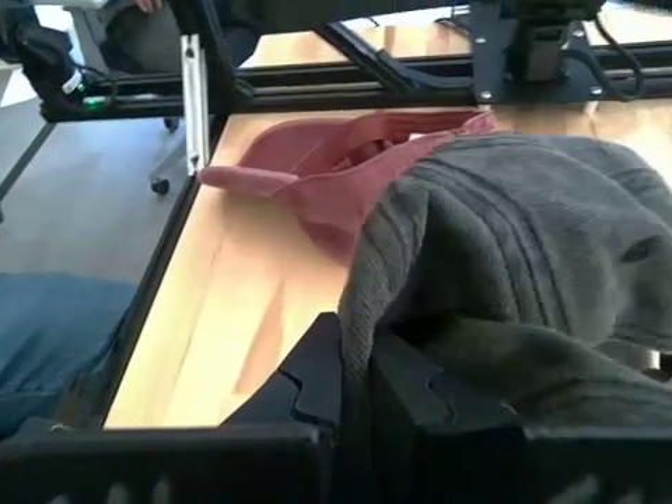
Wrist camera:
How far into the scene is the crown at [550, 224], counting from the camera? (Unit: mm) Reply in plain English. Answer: Depth: 117mm.
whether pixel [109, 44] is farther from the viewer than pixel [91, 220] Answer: no
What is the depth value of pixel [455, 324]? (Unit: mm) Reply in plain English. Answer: Somewhere near 119mm.
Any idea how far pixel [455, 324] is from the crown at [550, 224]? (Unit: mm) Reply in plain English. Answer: I'd say 34mm.
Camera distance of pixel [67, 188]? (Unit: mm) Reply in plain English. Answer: The depth is 1922mm.
